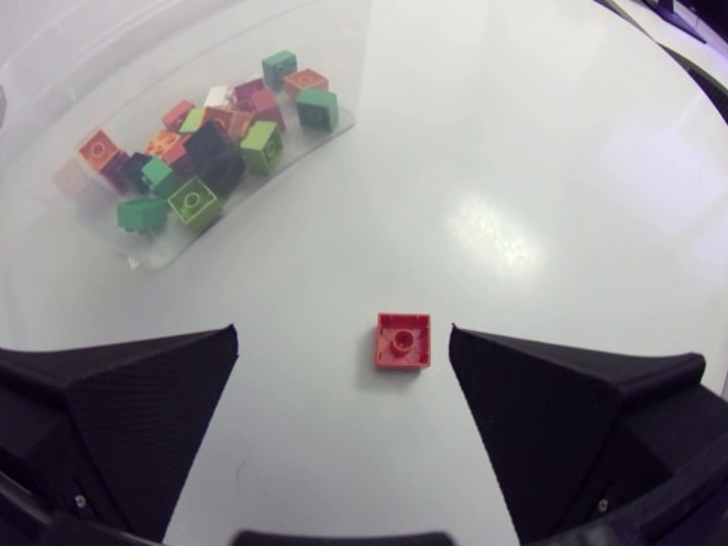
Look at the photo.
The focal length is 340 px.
How far do you reckon the point at (229, 452) is from the point at (319, 257), in m? Just the number.

0.151

Where in the image do you see a red brick, and how far from the camera (in m)?

(401, 342), 0.205 m

The point at (278, 366) is how far from the camera, in m? Just the number.

0.215

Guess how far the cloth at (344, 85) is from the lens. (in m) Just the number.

Not visible

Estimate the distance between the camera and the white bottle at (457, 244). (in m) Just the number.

White bottle not found

